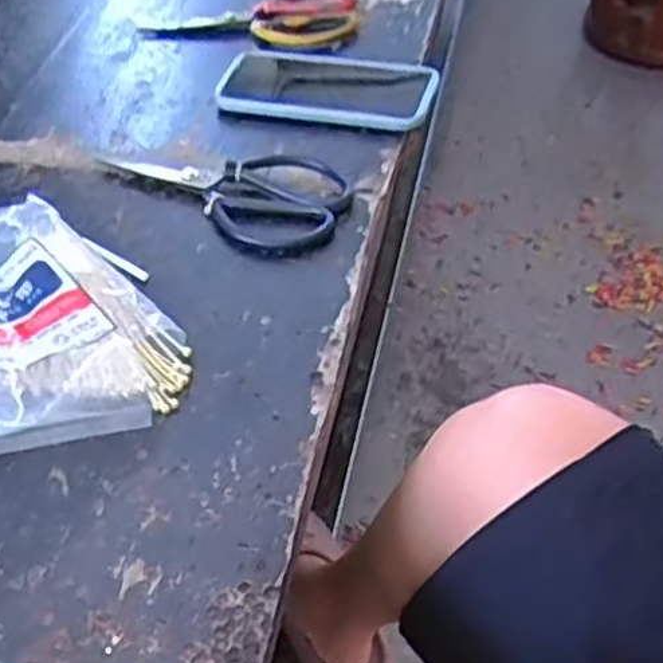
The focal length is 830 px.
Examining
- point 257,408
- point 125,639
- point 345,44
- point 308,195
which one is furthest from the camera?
point 345,44

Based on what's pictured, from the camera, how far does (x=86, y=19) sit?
85.4 cm

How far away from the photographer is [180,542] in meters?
0.422

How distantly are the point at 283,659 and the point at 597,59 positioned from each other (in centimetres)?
131.4

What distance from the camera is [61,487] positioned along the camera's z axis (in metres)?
0.448

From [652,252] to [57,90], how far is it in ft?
3.211

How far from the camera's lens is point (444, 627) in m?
0.507

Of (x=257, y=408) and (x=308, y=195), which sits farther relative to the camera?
(x=308, y=195)

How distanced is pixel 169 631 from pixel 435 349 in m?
0.917

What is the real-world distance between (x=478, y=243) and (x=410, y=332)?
231mm

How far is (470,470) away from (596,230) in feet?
3.566

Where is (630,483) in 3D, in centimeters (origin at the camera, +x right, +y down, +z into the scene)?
(13.9, 7.6, 41.7)

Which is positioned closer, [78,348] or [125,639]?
[125,639]

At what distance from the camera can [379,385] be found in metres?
1.227

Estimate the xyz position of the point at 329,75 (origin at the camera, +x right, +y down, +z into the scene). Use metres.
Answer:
(-0.009, -0.204, 0.764)

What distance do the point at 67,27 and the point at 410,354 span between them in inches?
25.28

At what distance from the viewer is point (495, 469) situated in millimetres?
429

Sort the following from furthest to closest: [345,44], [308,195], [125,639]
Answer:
1. [345,44]
2. [308,195]
3. [125,639]

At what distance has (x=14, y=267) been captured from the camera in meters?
0.558

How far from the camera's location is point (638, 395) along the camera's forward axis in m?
1.223

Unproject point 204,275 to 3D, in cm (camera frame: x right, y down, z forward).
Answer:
(-8.9, -3.5, 57.6)

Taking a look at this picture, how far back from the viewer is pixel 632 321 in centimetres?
132.3

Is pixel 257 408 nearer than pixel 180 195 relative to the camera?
Yes
